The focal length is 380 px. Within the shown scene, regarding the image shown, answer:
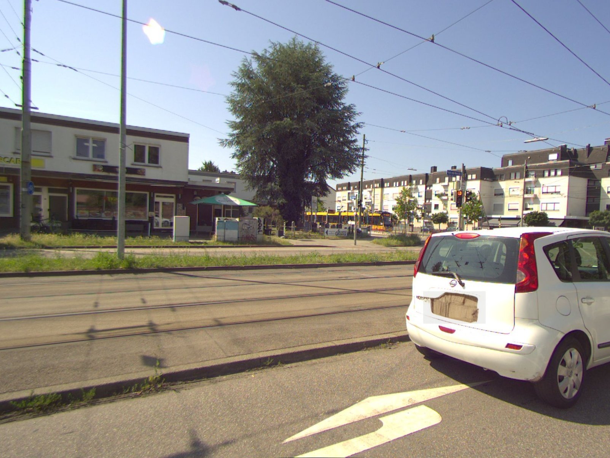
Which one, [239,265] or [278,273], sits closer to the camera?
[278,273]

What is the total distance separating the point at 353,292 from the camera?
8.00 m

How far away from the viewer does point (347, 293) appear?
7.70 m

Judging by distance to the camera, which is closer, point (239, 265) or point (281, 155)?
point (239, 265)

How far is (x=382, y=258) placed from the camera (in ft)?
45.3

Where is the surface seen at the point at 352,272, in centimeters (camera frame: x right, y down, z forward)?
(135, 121, 1072)

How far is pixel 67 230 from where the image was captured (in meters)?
22.9

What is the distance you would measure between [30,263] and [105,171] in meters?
17.3

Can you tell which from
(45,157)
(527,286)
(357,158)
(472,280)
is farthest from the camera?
(357,158)

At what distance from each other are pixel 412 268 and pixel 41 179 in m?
27.7

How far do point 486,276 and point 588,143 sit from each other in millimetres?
77440

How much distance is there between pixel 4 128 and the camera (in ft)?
73.1

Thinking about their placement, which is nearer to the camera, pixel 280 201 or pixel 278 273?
pixel 278 273

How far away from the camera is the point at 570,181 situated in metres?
60.9

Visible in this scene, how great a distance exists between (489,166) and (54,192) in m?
70.8

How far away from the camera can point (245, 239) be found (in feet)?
75.2

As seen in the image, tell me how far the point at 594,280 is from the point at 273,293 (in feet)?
17.8

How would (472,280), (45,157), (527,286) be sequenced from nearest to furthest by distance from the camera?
(527,286) < (472,280) < (45,157)

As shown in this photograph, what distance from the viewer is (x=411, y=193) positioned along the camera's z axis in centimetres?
7685

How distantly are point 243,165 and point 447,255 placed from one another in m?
33.5

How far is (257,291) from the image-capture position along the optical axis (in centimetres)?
757

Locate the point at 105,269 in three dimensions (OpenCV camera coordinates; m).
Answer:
(-4.89, 0.96, 9.42)

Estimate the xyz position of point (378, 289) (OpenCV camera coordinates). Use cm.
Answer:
(165, 130, 839)
